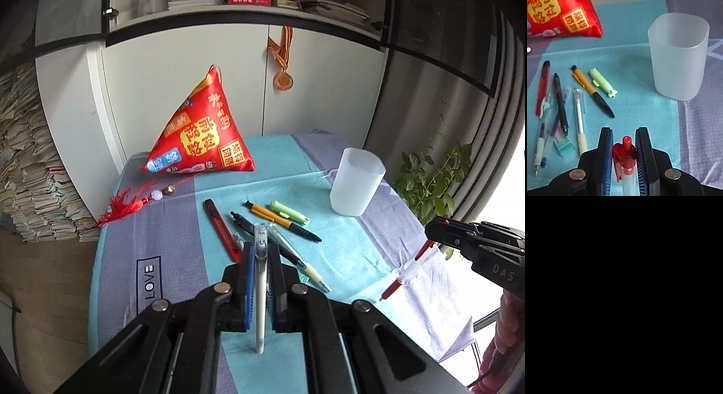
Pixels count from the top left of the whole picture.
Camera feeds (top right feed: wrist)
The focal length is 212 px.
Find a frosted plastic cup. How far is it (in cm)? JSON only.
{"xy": [678, 57], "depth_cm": 22.1}
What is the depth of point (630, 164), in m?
0.115
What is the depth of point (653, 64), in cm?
26.5
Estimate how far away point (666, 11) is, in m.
0.438
